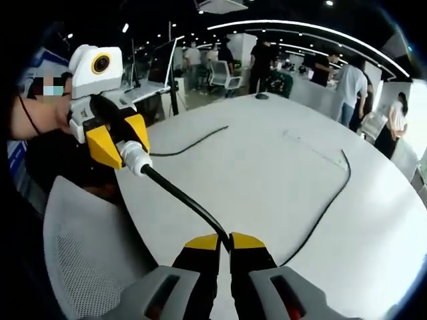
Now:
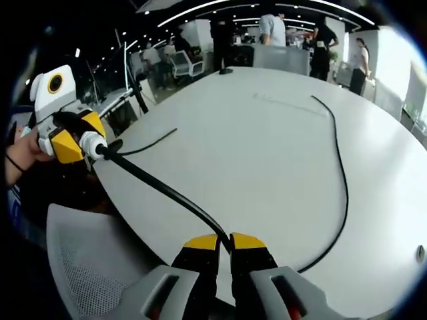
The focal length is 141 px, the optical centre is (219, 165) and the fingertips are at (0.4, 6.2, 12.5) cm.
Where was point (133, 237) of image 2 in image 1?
[135, 235]
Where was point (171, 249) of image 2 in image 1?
[171, 250]
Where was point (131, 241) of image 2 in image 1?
[132, 238]
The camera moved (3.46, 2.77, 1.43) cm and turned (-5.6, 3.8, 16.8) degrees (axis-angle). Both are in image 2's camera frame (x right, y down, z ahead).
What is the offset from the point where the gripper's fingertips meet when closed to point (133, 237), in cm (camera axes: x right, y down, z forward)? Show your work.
Same point in image 1: (135, 235)
Lens distortion: too large to triangulate
Depth ≈ 24.2 cm
Right of the camera ≈ -19.1 cm
Down from the camera ≈ 15.9 cm
Offset = (right, down, depth) - fingertips = (-19.1, 15.9, 24.2) - (0.4, 6.2, 12.5) = (-19.5, 9.7, 11.7) cm
Between the fingers? no
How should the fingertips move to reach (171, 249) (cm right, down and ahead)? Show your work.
Same point in image 1: (171, 250)
Lens distortion: too large to triangulate
Depth ≈ 20.0 cm
Right of the camera ≈ -8.1 cm
Down from the camera ≈ 14.2 cm
Offset = (right, down, depth) - fingertips = (-8.1, 14.2, 20.0) - (0.4, 6.2, 12.5) = (-8.5, 8.0, 7.5) cm
Between the fingers? no
